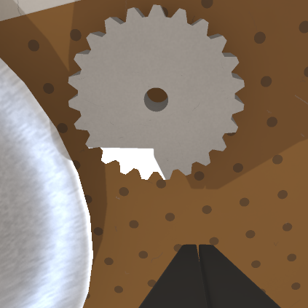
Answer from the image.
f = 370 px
Input: Along the viewing direction, how far away is point (21, 266) in cm? Format: JSON
Output: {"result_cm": 14.0}
Input: So which is further, point (94, 41) or point (220, 162)? Format: JSON
Output: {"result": "point (220, 162)"}
Input: Of the two, point (0, 250) and the gear @ (165, 66), which one is farther back? Format: JSON
Output: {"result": "point (0, 250)"}
Input: Depth reading at point (92, 227) in cm? Format: JSON
Output: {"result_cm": 14.4}
Input: Find the depth of point (18, 163). [cm] Format: JSON
Output: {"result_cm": 12.2}
Input: Give the depth of point (38, 21) relative to the camera. [cm] Format: JSON
Output: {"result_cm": 11.8}
Input: Please estimate how far the gear @ (165, 66) lies from point (21, 266). [cm] Format: JSON
Output: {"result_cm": 9.2}
